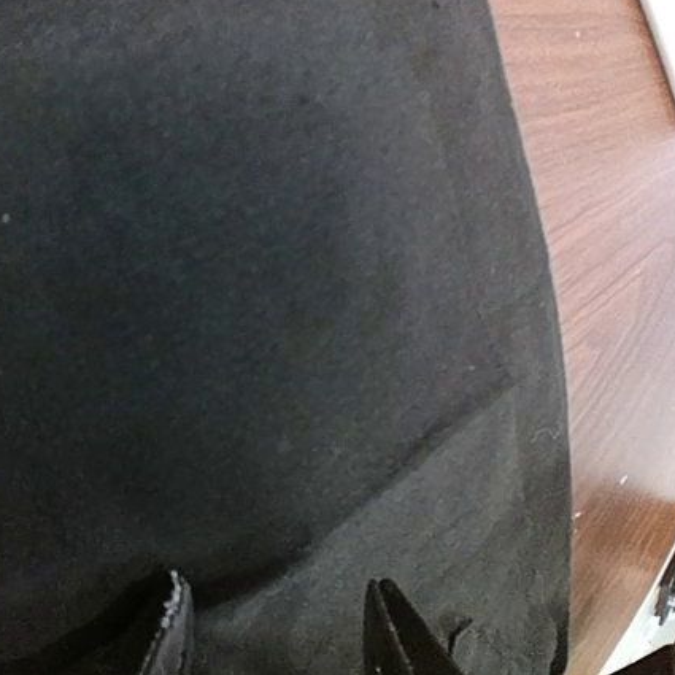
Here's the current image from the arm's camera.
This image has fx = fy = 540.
In the gripper's frame, what's the up/down move from the current aim to the dark cloth located at (151, 259) in cm? Format: JSON Positive means down.
=> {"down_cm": -5.9}
Along the gripper's forward direction, how far do the fingertips have left to the dark cloth located at (151, 259) in cm? Format: JSON
=> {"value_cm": 2.7}
how far is the dark cloth located at (151, 259) off the gripper centerline, left or right in cm? Format: JSON Count right as positive.
=> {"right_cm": -2.3}
